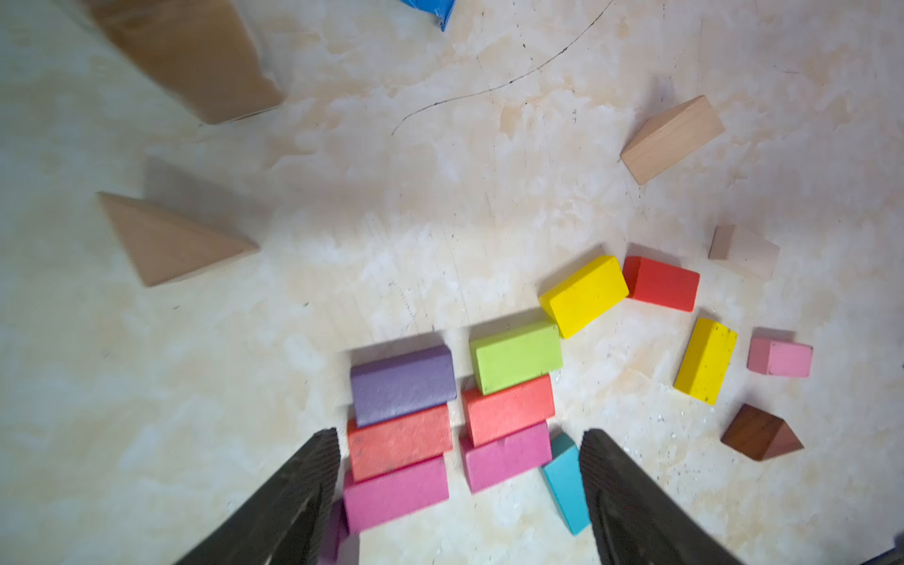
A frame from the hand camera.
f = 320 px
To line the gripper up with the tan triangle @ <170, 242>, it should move 126mm left and 36mm up.
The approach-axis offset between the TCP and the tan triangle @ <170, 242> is 68mm.
